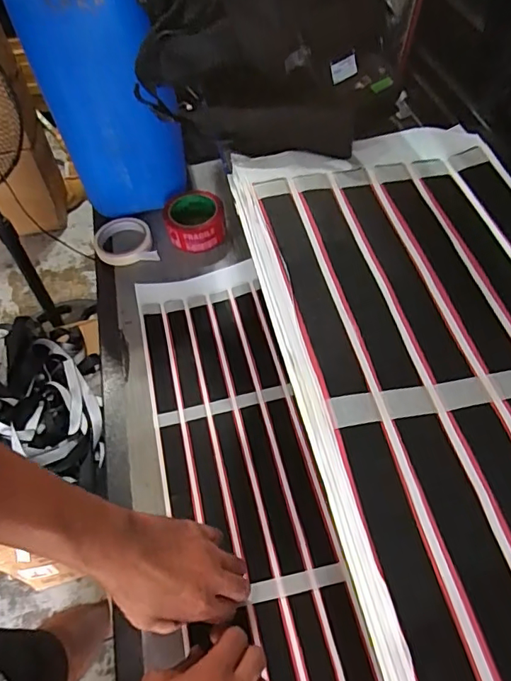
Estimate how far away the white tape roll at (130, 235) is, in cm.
81.4
